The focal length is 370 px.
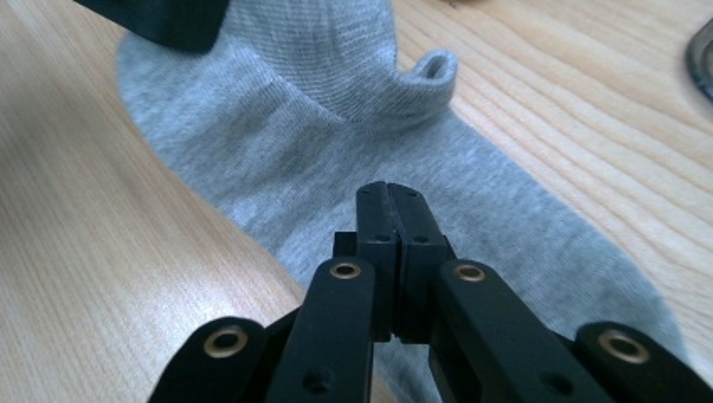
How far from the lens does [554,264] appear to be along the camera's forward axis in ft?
0.32

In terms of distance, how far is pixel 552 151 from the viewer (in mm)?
131

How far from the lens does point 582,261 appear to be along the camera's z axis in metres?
0.10

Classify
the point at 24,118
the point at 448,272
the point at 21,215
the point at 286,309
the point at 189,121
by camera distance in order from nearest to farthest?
the point at 448,272
the point at 189,121
the point at 286,309
the point at 21,215
the point at 24,118

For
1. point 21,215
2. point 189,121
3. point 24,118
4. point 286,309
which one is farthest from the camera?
point 24,118

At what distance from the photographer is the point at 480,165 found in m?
0.12

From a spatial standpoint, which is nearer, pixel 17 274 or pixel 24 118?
pixel 17 274

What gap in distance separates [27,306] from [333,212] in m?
0.11

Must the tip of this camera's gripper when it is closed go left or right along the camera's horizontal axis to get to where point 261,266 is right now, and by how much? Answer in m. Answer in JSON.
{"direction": "left", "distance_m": 0.040}

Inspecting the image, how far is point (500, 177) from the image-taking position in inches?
4.37

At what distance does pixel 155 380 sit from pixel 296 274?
0.05 m

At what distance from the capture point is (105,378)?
11.1 centimetres

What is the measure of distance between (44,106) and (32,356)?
11.0 cm

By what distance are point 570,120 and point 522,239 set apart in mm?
63

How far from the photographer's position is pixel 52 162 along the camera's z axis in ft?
0.49

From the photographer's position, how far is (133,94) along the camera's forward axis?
3.42 inches

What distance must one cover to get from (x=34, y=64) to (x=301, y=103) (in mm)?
164

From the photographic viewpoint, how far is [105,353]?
114 mm

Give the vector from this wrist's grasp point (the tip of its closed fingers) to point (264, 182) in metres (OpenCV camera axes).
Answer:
(-0.037, -0.013, 0.003)

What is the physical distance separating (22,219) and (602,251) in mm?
197

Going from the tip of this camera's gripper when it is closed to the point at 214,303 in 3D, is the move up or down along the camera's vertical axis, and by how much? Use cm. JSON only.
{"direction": "down", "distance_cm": 2.6}

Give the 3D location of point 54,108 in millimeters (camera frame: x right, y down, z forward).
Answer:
(-135, -42, 162)

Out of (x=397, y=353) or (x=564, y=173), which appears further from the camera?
(x=564, y=173)

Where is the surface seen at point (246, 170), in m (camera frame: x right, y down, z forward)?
(-0.033, -0.009, 0.109)

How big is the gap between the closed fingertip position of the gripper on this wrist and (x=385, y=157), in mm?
22

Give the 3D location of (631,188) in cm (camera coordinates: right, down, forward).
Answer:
(9.3, -0.4, 12.2)

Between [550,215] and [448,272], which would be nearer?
[448,272]
